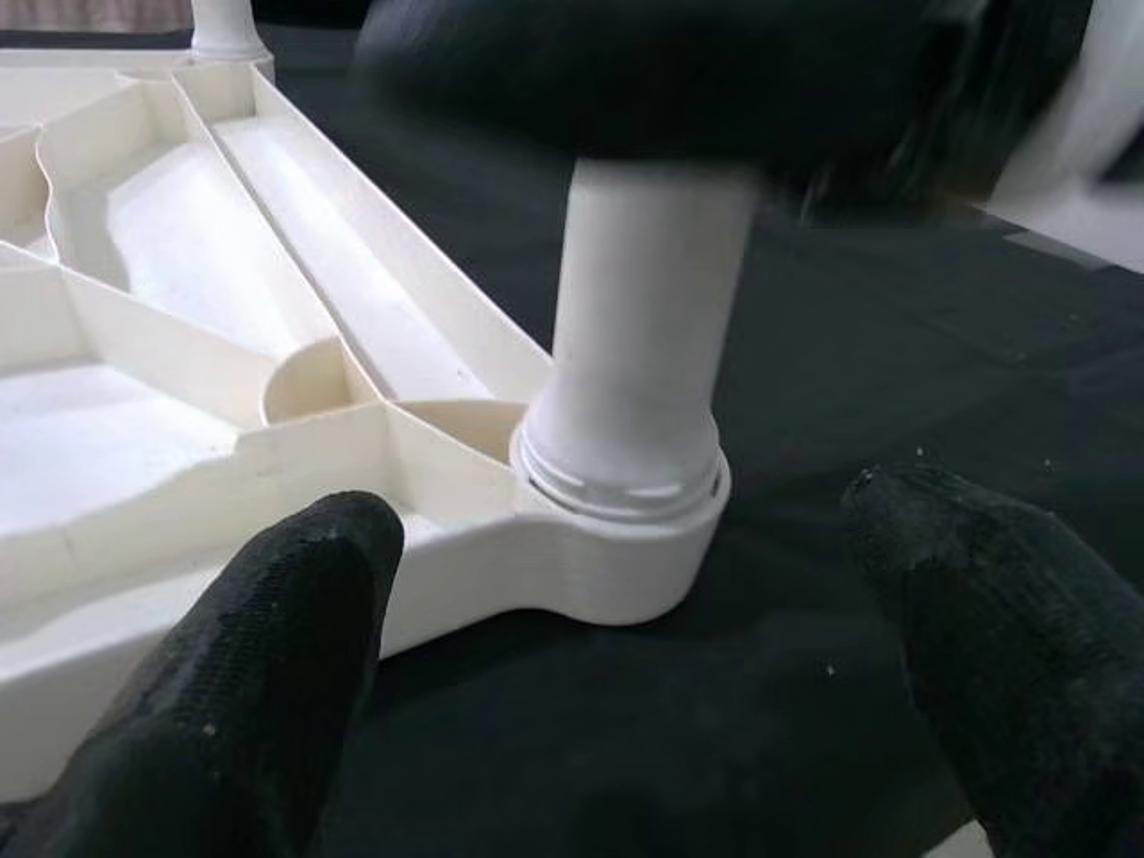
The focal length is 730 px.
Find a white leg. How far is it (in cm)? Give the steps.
Position in the image: (617, 442)
Edges: (556, 331), (721, 353)
Apparent size = sqrt((721 - 556)**2 + (353 - 331)**2) = 166 px
Actual size ~ 3.7 cm
Distance = focal length * actual size / apparent size = 730 * 3.7 / 166 = 16.3 cm
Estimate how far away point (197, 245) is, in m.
0.327
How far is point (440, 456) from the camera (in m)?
0.192
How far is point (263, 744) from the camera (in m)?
0.061
